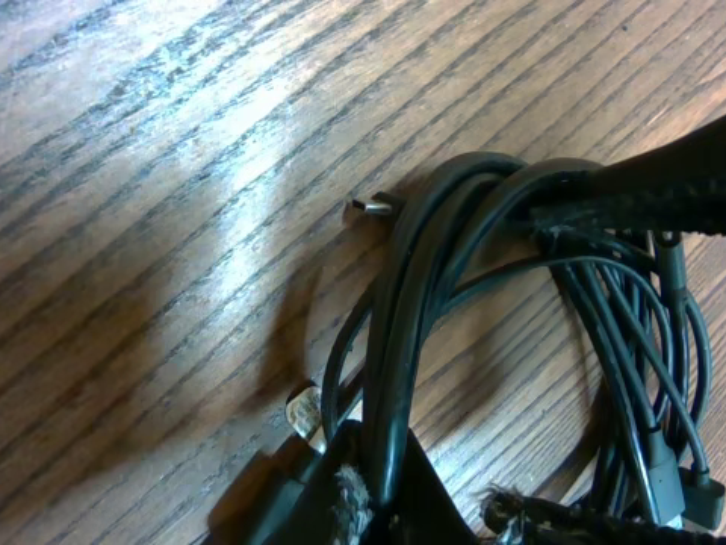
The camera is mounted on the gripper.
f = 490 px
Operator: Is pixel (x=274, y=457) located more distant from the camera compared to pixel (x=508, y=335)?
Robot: No
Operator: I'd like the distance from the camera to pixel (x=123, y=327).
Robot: Roughly 0.096 m
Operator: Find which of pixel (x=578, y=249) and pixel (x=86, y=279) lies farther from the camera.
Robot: Pixel (x=578, y=249)
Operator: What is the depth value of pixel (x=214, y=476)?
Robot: Roughly 0.106 m
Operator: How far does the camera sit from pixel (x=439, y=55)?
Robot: Roughly 0.120 m
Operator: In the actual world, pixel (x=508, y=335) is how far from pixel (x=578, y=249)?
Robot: Roughly 0.032 m
